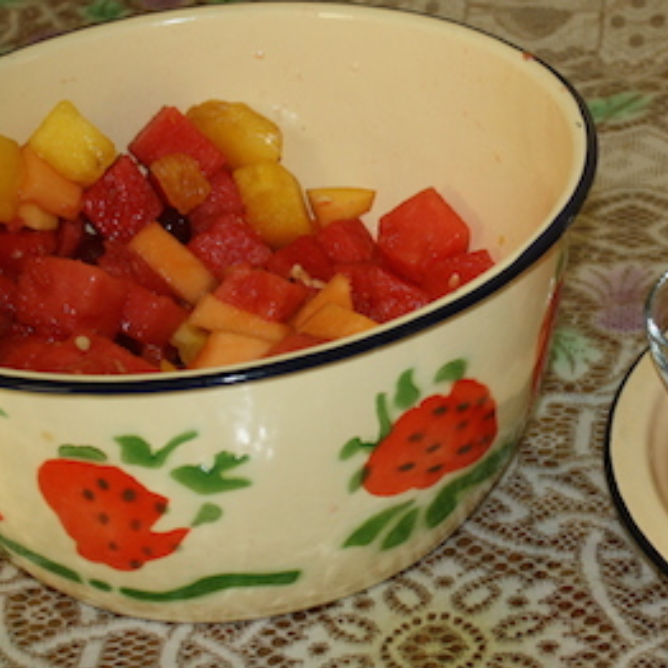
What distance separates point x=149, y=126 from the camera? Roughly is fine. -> Approximately 943 mm.
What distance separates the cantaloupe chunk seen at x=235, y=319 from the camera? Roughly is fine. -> Approximately 852 mm.
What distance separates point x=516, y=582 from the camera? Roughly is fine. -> Approximately 838 mm.
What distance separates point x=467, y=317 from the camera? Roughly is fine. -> Approximately 770 mm.
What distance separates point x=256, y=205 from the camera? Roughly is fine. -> Approximately 943 mm.
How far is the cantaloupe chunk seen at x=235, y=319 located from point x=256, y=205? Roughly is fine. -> Approximately 102 mm.
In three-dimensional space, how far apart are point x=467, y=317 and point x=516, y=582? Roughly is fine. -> Approximately 113 mm.
